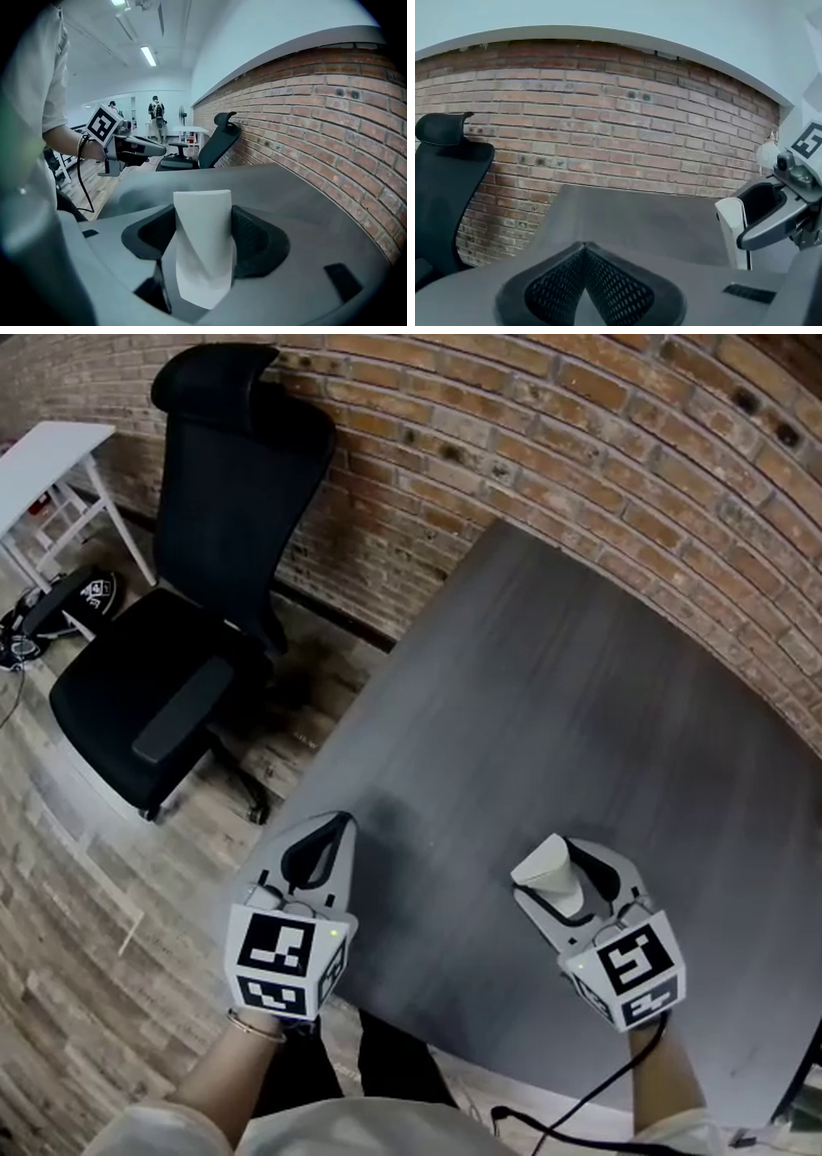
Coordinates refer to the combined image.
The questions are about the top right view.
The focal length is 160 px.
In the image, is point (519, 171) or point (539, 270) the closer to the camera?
point (539, 270)

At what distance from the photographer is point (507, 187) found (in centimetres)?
63.8

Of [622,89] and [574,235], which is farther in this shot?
[622,89]

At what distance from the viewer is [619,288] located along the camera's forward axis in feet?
0.238

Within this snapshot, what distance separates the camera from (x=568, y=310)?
0.071 m

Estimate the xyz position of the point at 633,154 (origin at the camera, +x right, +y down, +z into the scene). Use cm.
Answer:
(7.0, -3.6, 73.4)

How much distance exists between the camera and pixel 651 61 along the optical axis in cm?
69.9

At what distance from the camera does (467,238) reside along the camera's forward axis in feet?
2.029

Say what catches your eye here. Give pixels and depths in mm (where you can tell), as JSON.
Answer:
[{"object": "white cup", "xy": [733, 224]}, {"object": "tabletop", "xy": [638, 217], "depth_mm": 465}, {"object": "chair", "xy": [425, 211]}]

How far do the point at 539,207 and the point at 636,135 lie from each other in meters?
0.574

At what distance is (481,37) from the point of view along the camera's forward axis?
43.7 centimetres

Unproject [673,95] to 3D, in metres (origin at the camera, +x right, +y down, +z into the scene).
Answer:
(0.271, -0.320, 0.738)

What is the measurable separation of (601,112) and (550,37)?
16.36 inches

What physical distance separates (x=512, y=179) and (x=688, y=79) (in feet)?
3.286

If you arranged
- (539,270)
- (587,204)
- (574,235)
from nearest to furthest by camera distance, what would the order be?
(539,270)
(574,235)
(587,204)

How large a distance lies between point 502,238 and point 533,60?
0.949 metres

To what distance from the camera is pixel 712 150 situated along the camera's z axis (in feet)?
2.661

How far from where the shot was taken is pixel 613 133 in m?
0.705
